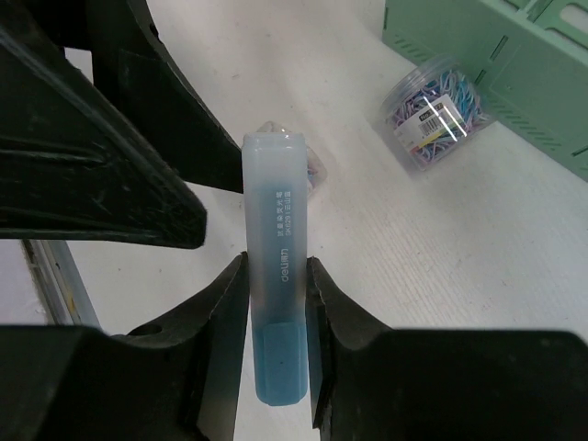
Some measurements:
The distance from the highlighter seen at column 274, row 202 to the point at column 312, row 70 is 204 millimetres.
The point at column 274, row 213 and the point at column 558, row 426 sit about 111 millimetres from each other.
Seen from the camera, the point at column 356, row 368 lies at a depth of 48 millimetres.
